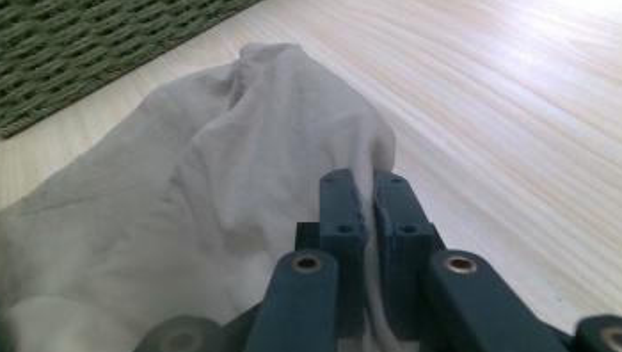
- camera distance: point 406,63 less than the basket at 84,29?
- Yes
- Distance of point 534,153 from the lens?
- 0.187 m
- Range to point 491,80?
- 0.223 m
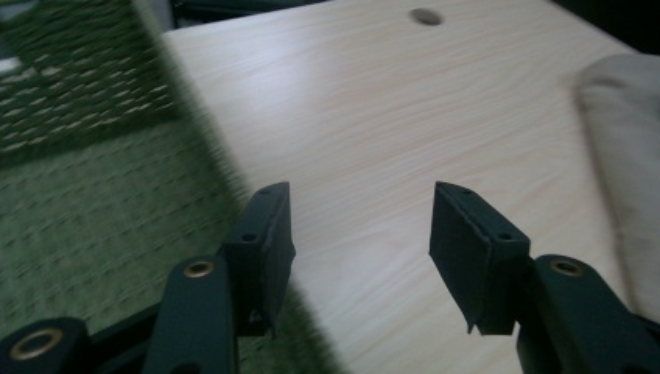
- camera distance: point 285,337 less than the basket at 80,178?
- Yes
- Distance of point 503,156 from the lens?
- 0.339 m
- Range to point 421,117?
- 0.359 m
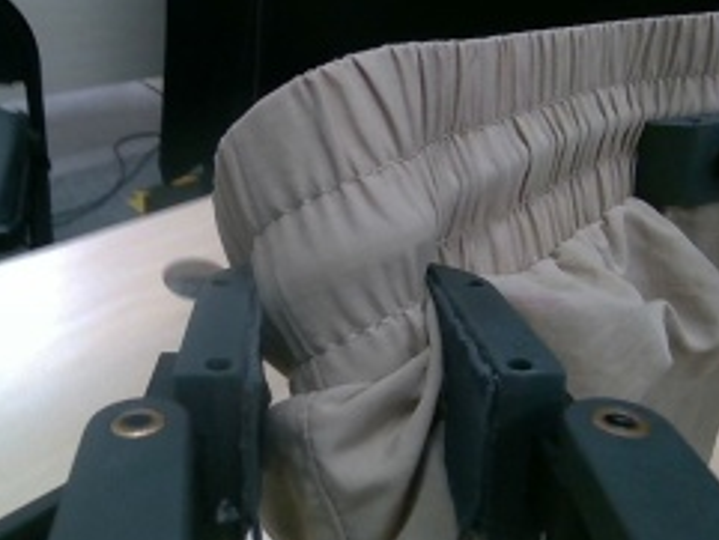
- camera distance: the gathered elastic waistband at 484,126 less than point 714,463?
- Yes
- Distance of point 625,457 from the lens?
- 0.066 m
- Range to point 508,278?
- 0.137 m
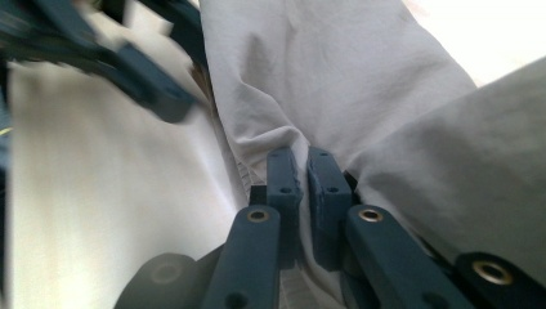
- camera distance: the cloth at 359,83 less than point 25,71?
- Yes
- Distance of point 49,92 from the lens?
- 0.220 m
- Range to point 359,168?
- 0.095 m
